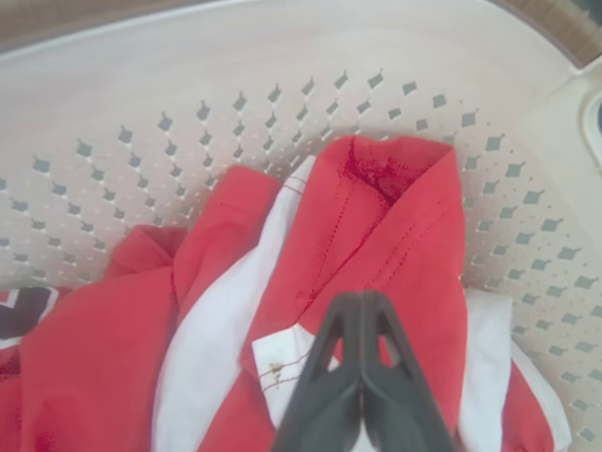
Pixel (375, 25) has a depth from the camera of 15.1 cm.
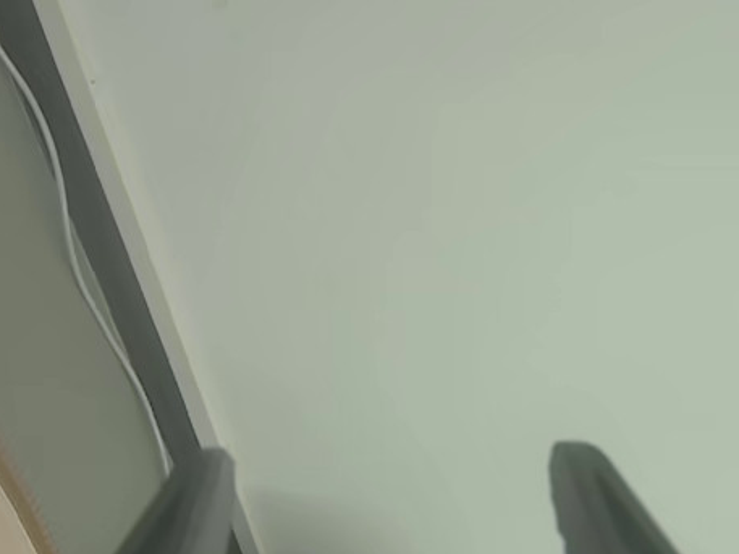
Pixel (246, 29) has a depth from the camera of 72.4 cm.
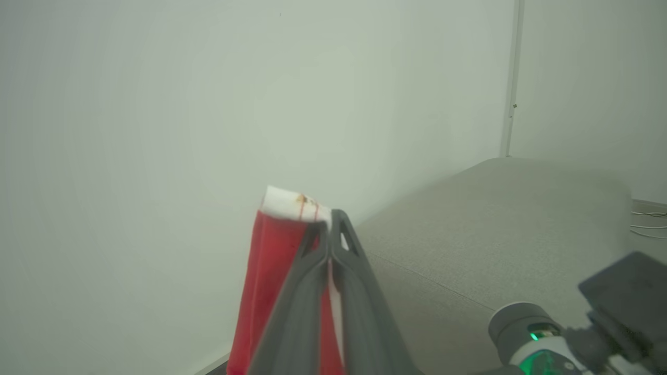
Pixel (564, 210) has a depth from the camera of 70.7 cm.
